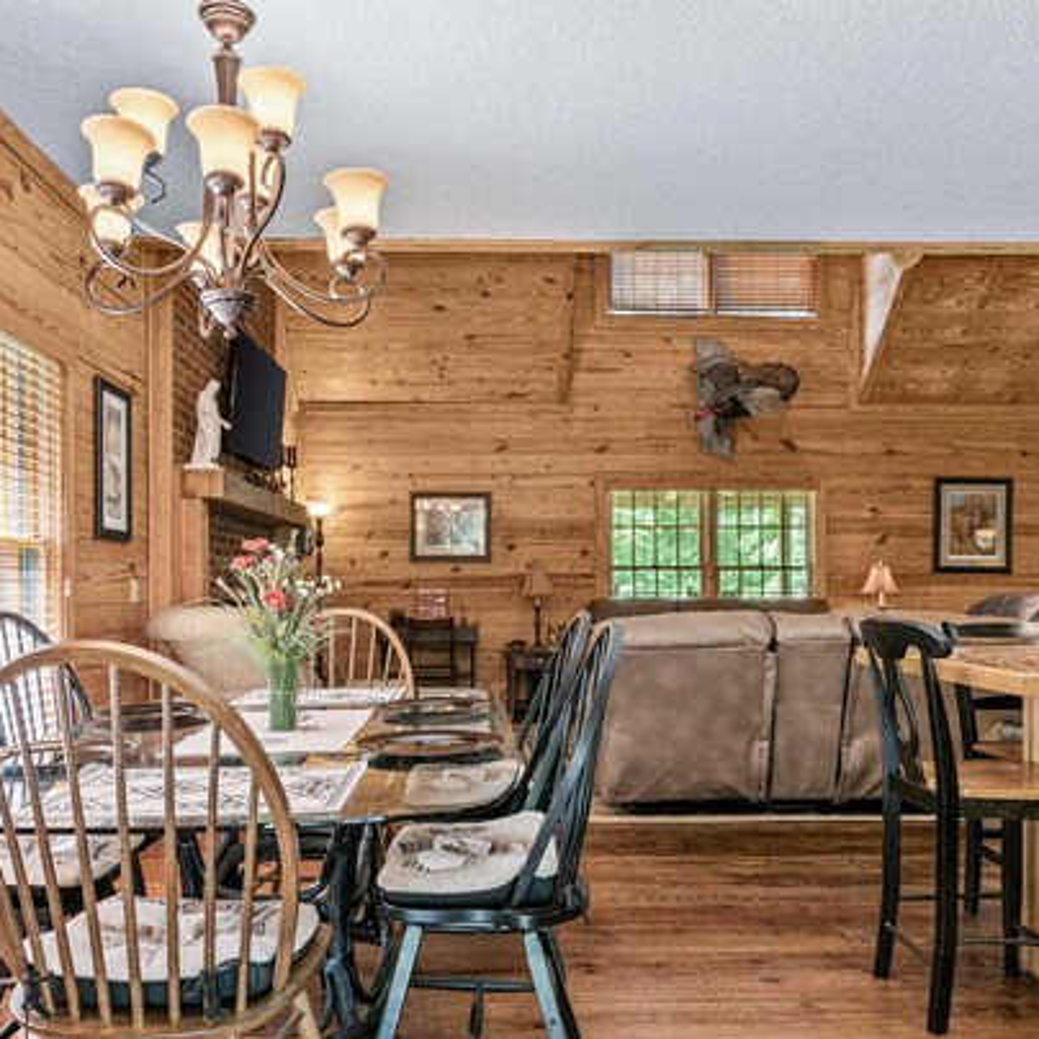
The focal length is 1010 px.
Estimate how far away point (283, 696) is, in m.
2.516
